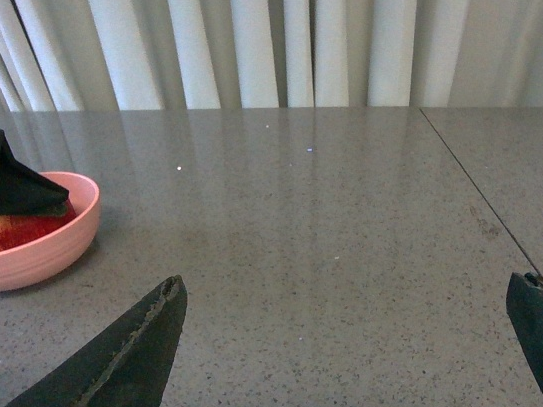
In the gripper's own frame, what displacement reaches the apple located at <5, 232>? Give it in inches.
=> 9.5 in left; 4.3 in down; 6.9 in forward.
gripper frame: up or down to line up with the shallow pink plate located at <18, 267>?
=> Down.
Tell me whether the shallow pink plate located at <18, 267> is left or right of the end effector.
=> Left.
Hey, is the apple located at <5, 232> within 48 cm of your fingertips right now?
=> Yes.
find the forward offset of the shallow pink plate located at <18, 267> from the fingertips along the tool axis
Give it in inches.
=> 5.8 in.
